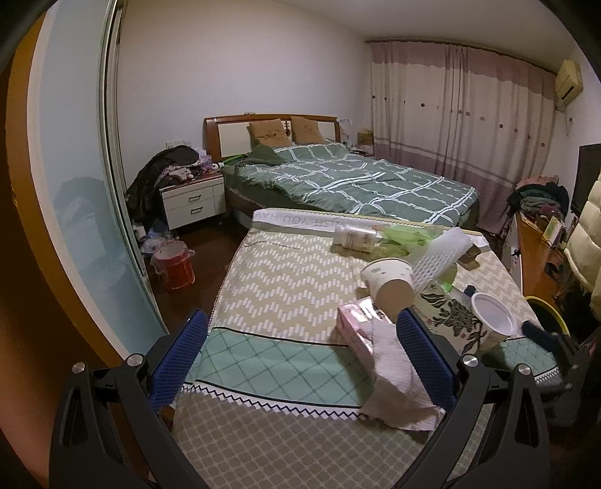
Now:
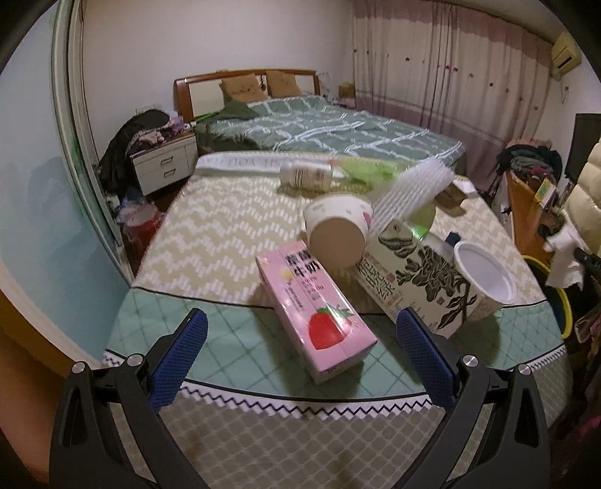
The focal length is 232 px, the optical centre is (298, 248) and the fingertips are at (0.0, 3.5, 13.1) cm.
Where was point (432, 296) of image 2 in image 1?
[457, 333]
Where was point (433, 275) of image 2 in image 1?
[458, 318]
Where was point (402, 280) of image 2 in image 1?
[437, 323]
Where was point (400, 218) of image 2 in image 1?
[433, 277]
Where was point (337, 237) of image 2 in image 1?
[395, 294]
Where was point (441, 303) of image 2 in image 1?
[463, 337]
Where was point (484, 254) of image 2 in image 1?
[493, 301]
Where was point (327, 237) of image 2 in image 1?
[388, 294]
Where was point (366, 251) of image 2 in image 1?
[413, 303]
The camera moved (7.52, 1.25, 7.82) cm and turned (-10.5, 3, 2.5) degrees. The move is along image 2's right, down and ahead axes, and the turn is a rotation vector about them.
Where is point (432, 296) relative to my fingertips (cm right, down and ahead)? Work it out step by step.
Match in image 1: (457, 333)
Lens distortion: too large to triangulate
Estimated depth ~ 16.9 cm
Right of the camera ~ 11.3 cm
Down from the camera ~ 4.1 cm
From the fingertips = (right, down, depth) - fingertips = (11.3, 4.1, 16.9) - (0.0, 3.5, 13.1) = (11.3, 0.6, 3.8) cm
Would closing now pinch that exact spot? no
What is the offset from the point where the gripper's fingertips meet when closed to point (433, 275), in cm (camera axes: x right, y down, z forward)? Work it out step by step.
Match in image 1: (458, 318)
Lens distortion: too large to triangulate
Estimated depth ~ 17.4 cm
Right of the camera ~ 11.7 cm
Down from the camera ~ 2.3 cm
From the fingertips = (right, down, depth) - fingertips = (11.7, 2.3, 17.4) - (0.0, 3.5, 13.1) = (11.7, -1.2, 4.3) cm
Would closing now pinch that exact spot? no
